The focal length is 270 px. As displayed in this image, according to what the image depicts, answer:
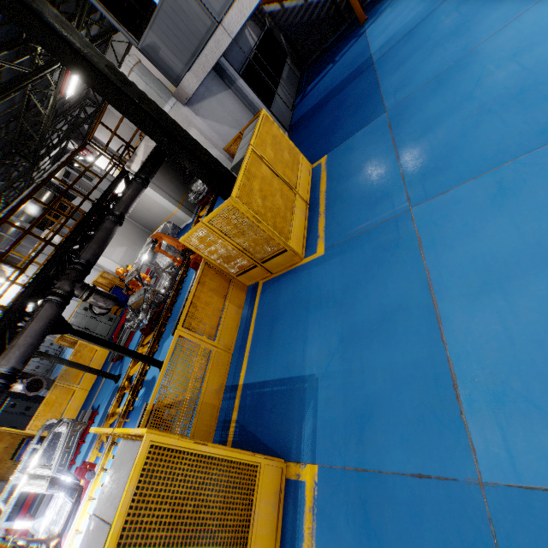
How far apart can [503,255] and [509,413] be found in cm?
190

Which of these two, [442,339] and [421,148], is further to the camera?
[421,148]

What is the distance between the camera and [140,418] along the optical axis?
725 centimetres

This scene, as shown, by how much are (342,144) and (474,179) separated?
4.58 metres

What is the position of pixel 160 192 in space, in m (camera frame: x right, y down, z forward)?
(-6.48, -4.67, 15.64)

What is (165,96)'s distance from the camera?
7738 millimetres

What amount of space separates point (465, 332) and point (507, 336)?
40 cm

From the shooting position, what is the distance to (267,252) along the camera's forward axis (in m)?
6.47

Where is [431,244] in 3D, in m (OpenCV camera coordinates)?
(2.48, -0.46, 4.30)

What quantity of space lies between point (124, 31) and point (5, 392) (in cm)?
888

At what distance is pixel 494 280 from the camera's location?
3.42m

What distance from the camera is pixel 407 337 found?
12.5 ft

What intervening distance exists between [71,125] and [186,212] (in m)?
13.9

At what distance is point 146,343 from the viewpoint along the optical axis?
11.0 m

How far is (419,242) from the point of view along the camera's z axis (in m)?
4.48

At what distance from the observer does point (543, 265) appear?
3.15 metres

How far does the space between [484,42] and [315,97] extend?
747cm

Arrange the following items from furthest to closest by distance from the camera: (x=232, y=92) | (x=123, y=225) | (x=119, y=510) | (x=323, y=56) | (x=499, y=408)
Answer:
(x=123, y=225), (x=323, y=56), (x=232, y=92), (x=499, y=408), (x=119, y=510)

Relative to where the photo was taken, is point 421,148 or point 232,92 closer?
point 421,148

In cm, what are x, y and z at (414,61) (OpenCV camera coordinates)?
(396, -598, 770)

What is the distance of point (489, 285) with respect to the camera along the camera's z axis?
11.3ft

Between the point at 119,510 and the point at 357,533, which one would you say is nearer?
the point at 119,510

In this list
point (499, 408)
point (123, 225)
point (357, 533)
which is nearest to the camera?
point (499, 408)
